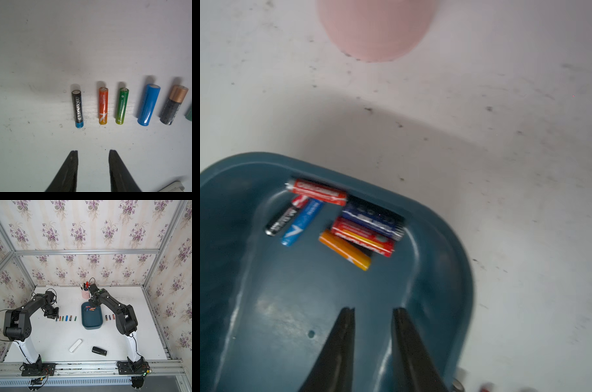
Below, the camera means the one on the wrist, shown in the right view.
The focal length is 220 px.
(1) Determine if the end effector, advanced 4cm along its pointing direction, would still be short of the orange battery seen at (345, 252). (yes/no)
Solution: yes
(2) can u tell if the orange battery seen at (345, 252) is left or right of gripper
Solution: left
